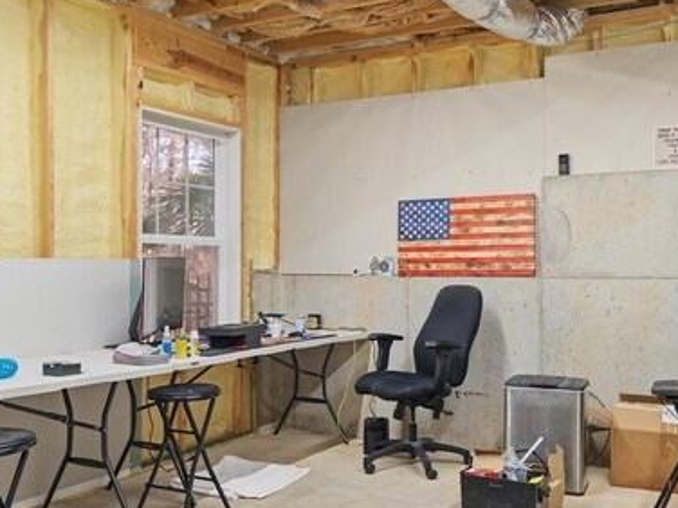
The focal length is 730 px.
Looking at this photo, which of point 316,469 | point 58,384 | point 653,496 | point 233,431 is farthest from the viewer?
point 233,431

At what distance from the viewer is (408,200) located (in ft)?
17.9

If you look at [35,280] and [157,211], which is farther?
[157,211]

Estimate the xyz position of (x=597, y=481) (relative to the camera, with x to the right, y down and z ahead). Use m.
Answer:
(1.57, 1.39, 4.27)

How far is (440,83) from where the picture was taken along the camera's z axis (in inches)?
218

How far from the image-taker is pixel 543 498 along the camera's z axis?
360 centimetres

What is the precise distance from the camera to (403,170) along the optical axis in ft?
18.1

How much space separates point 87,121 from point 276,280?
76.3 inches

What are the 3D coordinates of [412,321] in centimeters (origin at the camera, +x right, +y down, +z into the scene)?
(54, 50, 533)

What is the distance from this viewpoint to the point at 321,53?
595 centimetres

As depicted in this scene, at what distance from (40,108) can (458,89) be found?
273 centimetres

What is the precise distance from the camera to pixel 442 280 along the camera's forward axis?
5211 millimetres

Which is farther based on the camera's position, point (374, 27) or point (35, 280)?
point (374, 27)

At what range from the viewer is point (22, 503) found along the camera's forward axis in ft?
13.1

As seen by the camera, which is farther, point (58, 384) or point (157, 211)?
point (157, 211)

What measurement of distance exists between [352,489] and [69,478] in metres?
1.61

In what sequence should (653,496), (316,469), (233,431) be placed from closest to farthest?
(653,496), (316,469), (233,431)

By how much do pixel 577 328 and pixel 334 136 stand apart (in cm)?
242

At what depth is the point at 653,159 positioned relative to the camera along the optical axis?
4.55 meters

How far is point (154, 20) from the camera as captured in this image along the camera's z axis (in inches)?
196

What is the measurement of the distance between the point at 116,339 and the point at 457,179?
254 centimetres

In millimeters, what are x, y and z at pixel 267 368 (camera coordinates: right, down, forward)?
(-558, 915, 5884)

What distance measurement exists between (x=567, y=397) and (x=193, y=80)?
331cm
